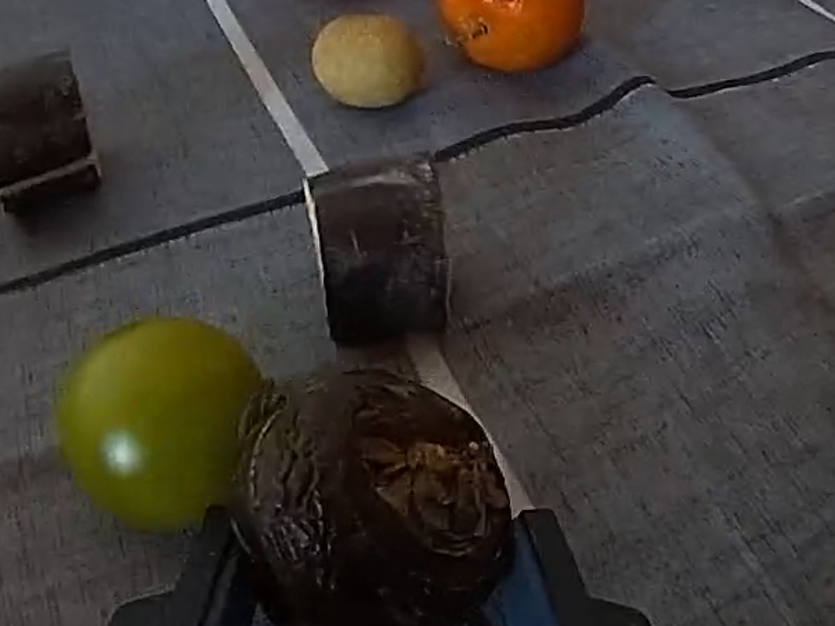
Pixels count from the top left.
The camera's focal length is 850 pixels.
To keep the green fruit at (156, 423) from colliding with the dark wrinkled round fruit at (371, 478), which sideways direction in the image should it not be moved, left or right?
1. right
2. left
1.
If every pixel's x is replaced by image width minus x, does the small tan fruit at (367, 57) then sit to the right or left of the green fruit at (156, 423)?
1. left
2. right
1.
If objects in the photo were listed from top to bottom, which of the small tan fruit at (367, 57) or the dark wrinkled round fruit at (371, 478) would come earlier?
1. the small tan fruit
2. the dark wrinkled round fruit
1.
